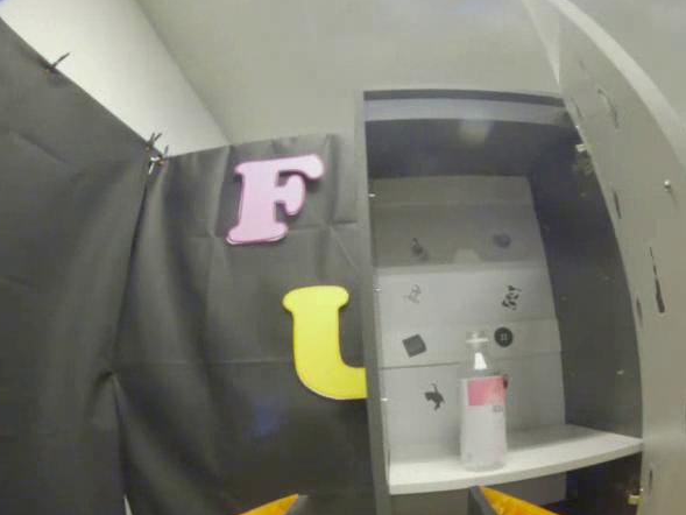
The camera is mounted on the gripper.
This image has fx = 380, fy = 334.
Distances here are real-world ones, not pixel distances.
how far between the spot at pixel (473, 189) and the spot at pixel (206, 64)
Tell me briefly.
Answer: About 245.5 cm apart.
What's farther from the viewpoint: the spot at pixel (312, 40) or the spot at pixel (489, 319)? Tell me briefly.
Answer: Farther: the spot at pixel (312, 40)
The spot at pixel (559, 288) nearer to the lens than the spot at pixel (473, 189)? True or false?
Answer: True.
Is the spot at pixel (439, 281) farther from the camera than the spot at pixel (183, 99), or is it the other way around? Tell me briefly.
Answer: The spot at pixel (183, 99), by depth.
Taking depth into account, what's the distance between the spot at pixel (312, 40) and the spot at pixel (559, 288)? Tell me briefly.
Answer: About 240.3 cm, straight-line.
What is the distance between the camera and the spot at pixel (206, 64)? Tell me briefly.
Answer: 231.0 cm.
